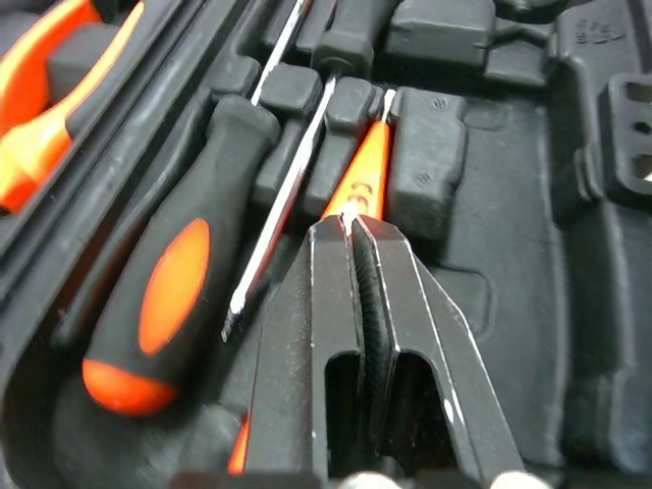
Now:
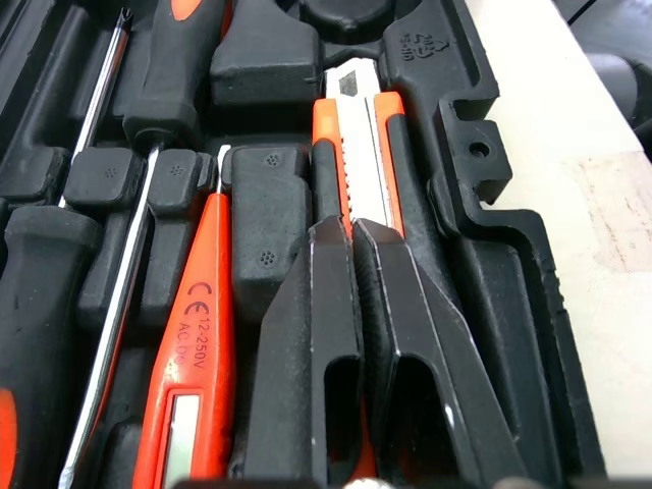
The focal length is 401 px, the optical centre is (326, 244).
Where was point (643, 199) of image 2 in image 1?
out of view
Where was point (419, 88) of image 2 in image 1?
[586, 69]
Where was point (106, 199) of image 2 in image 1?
[292, 105]
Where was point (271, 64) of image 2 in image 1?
[448, 25]
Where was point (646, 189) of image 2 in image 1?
out of view
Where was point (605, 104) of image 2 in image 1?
out of view
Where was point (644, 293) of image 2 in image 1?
out of view
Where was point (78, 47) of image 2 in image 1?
out of view
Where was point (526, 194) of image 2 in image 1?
out of view
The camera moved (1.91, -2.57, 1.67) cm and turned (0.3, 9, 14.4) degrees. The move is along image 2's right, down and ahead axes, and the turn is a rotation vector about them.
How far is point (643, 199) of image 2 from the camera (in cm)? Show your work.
Same point in image 1: out of view, so can't triangulate
Depth by eye ≈ 13.9 cm
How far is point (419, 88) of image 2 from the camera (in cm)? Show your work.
Same point in image 1: (586, 69)
Lens distortion: small
Without the rotation = (586, 69) rotated by (-0.3, -9, -14.4) degrees = (459, 37)
Shift in y = 37 - 88 = -51 px
Pixels from centre = 37 - 244 = -207 px
Depth = (focal length × move down - pixels from centre × move ahead) / shift = (401 × (-2.57) - (-207) × 1.67) / (-51) = (-1030.57 - (-345.69)) / (-51) = -684.88 / (-51) = 13.4 cm
